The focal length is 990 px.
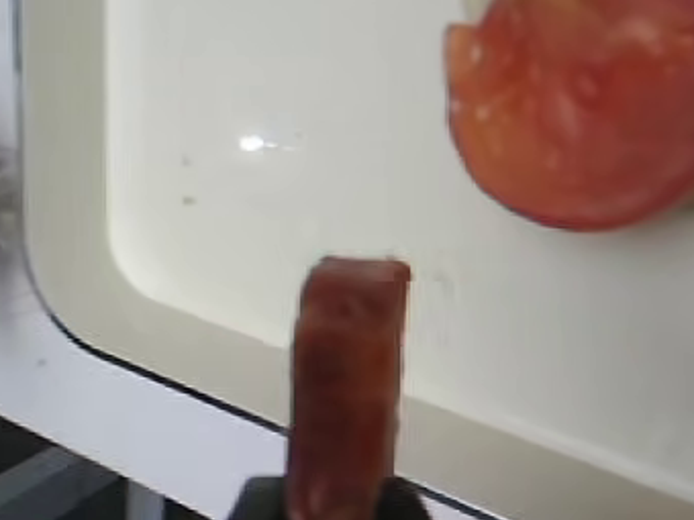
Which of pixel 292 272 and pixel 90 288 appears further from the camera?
pixel 90 288

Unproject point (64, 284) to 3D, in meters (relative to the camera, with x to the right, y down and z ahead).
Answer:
(-0.082, 0.007, 0.289)

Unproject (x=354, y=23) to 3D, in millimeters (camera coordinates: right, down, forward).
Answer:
(2, -57, 240)

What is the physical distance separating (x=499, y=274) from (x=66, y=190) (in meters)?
0.128

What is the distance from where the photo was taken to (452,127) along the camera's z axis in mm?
213

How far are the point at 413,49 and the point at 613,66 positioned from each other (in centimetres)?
5.8

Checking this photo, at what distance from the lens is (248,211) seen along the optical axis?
27.1 cm

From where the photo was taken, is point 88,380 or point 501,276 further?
point 88,380

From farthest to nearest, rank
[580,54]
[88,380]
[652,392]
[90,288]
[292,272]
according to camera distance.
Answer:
[88,380] > [90,288] > [292,272] > [652,392] > [580,54]

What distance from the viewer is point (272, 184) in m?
0.265

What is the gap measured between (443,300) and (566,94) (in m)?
0.069

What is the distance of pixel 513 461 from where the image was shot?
0.242m

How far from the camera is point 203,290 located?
288 mm

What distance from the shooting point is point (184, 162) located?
0.278 m

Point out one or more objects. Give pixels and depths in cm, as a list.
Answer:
- meat patty [348, 406]: 10.3 cm

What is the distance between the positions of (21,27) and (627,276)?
0.166 meters

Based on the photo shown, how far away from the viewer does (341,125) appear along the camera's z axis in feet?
0.818

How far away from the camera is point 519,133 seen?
20.4 cm
